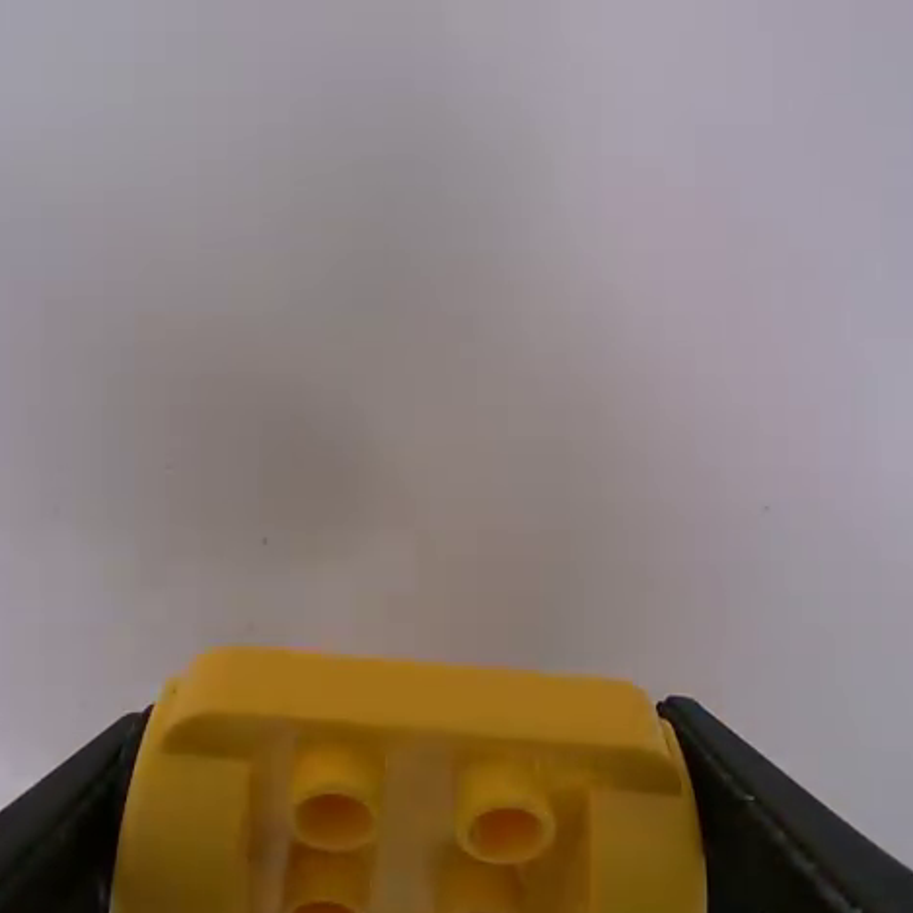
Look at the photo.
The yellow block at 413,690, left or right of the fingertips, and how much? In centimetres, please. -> right 0.1 centimetres
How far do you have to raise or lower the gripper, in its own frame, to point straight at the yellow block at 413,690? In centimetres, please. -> up 1.7 centimetres
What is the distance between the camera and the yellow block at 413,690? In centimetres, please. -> about 8.0 centimetres
